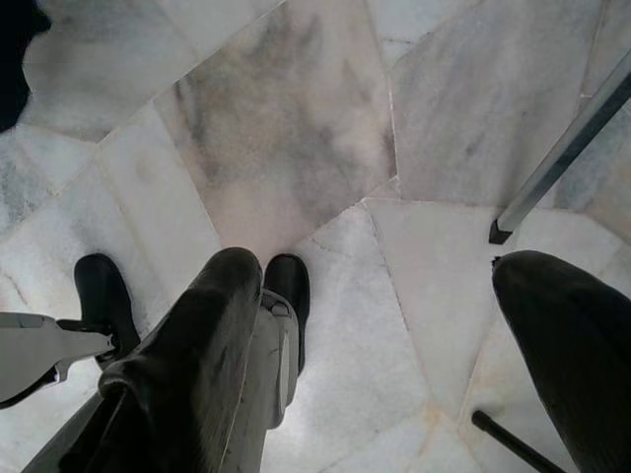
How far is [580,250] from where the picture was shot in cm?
57.9

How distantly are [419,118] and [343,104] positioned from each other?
112 mm

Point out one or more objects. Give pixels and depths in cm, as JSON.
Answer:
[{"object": "rack leg", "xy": [562, 159], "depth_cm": 41.6}]

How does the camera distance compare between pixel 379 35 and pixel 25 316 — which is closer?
pixel 25 316

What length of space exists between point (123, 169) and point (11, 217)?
7.61 inches

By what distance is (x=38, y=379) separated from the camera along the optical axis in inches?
16.03

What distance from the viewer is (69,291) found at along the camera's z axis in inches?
24.01

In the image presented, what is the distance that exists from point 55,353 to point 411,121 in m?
0.541

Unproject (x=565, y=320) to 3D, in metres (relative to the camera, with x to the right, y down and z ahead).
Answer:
(0.047, 0.017, 0.074)

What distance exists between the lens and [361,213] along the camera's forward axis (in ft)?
1.932

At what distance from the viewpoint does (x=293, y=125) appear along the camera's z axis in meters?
0.583

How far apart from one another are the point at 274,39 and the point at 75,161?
1.147 feet

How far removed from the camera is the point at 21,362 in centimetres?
39.4

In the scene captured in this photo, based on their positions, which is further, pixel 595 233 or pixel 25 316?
pixel 595 233

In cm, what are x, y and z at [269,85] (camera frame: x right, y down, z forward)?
(-6.9, -21.3, 57.9)

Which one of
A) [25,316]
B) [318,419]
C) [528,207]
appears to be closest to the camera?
[25,316]

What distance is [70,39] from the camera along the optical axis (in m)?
0.579

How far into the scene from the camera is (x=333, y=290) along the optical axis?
0.599m
